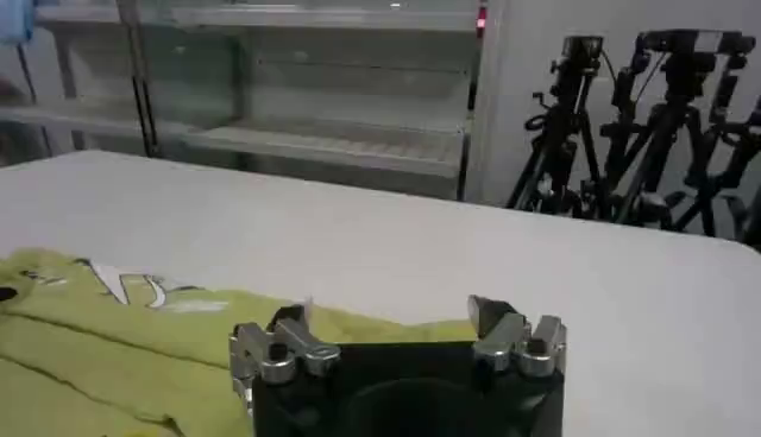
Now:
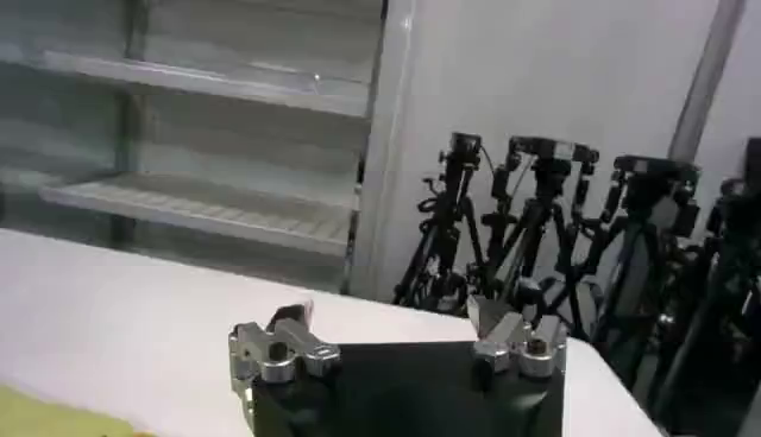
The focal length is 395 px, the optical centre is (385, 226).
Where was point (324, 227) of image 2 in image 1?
[433, 151]
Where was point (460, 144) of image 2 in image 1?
[578, 48]
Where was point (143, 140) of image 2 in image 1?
[255, 84]
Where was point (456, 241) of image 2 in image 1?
[571, 155]
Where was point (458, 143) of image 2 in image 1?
[574, 48]
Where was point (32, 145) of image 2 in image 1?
[174, 97]
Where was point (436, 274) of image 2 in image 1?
[549, 191]
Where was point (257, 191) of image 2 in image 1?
[361, 123]
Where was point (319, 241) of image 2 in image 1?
[429, 164]
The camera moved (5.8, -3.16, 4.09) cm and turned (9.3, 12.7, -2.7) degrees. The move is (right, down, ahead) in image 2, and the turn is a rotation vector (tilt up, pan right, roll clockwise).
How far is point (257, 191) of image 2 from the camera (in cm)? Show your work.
Same point in image 1: (361, 123)
Lens distortion: small
Corrected for the turn = (361, 123) rotated by (-9.3, -12.7, 2.7) degrees = (276, 184)
Parallax in x = 276 - 257 = 19 px
Pixels from centre = 276 - 385 = -109 px
Depth = (focal length * move right - pixels from centre * move ahead) / parallax = (395 * 5.8 - (-109) * 4.09) / 19 = (2291 - (-445.81)) / 19 = 2736.81 / 19 = 144.0 cm
